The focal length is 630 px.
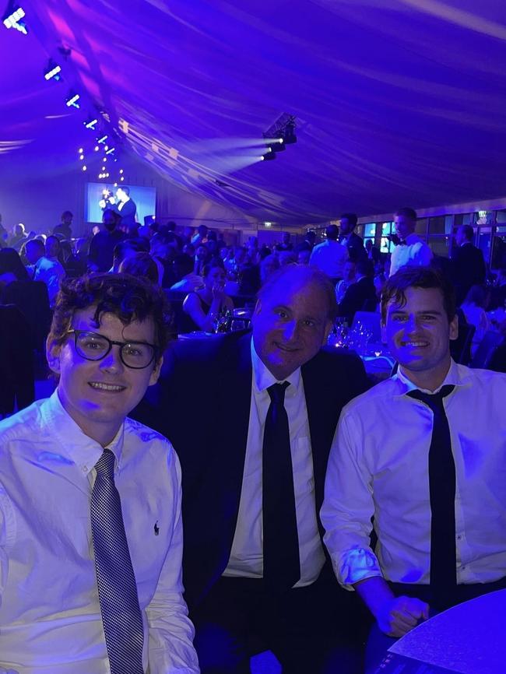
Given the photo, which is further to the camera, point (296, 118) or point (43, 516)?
point (296, 118)

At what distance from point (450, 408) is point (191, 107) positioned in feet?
26.7

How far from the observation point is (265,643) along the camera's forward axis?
5.73ft

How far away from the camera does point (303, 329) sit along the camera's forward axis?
185cm

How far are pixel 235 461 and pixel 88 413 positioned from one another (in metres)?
0.62

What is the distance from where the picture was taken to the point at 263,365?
1882 millimetres

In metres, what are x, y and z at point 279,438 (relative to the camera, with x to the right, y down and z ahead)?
(0.08, 0.29, 1.80)

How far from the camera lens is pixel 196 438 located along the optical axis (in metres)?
1.82

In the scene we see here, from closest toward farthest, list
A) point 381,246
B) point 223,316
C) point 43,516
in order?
point 43,516
point 223,316
point 381,246

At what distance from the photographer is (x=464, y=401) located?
1.79 meters

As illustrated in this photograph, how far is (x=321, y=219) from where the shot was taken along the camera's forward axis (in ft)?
69.4

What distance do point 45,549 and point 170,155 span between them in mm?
15273

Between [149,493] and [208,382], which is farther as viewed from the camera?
[208,382]

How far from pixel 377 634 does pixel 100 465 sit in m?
0.89

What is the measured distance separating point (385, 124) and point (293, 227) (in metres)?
20.5

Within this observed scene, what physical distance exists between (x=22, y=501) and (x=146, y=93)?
29.2 feet

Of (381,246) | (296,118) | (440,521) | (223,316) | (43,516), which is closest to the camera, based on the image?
(43,516)

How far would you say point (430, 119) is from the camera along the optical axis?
6078mm

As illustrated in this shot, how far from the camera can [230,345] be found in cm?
197

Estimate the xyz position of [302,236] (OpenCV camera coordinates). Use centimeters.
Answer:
(208, -424, 2642)

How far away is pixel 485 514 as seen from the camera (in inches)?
67.7

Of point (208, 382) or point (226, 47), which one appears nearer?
point (208, 382)

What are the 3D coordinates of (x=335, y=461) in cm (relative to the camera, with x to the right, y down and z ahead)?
(23, 35, 178)
